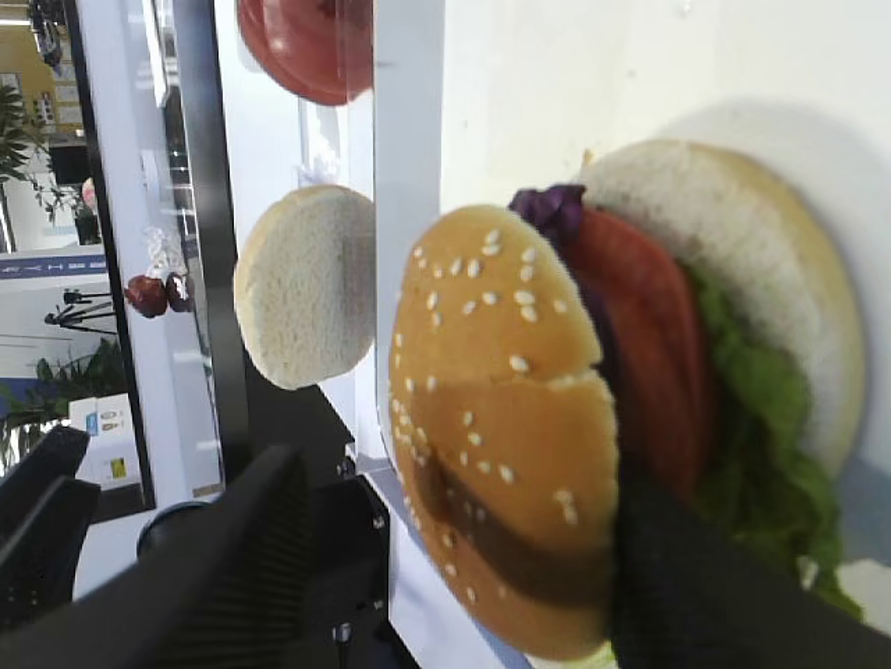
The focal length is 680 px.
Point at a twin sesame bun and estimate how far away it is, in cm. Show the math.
Location: (304, 271)
Endpoints: (304, 188), (304, 385)
Apparent size = 385 - 188 = 197 px
Physical size ≈ 8.1 cm
Distance from the camera = focal length × physical size / apparent size = 680 × 8.1 / 197 = 28.0 cm
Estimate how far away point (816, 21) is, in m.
0.123
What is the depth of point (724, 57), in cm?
14.1
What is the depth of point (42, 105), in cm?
487.2
